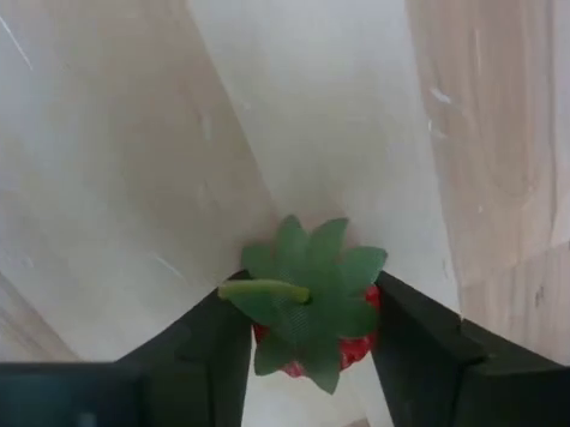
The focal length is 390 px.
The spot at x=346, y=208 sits 10.6 cm from the camera.
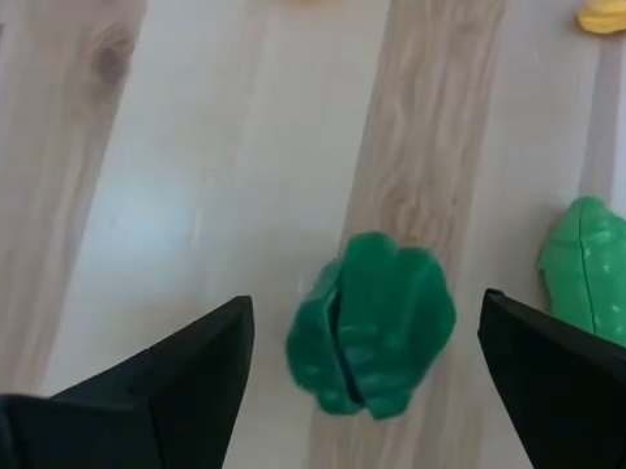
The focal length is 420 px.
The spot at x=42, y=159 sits 14.7 cm from the camera.
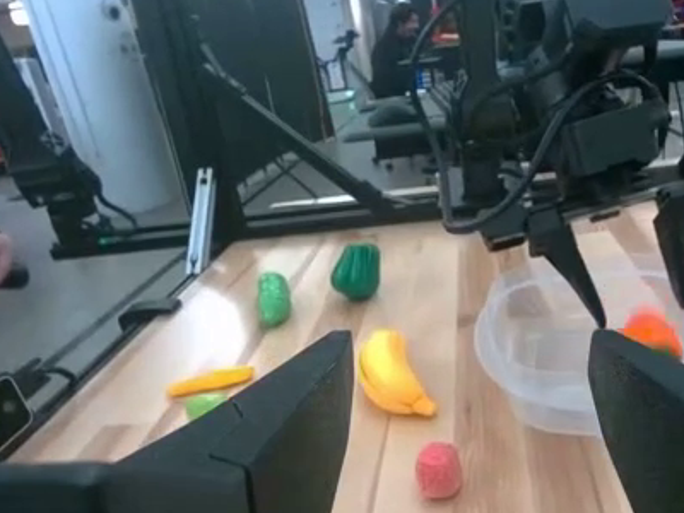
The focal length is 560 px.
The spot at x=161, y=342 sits 55.5 cm from the camera.
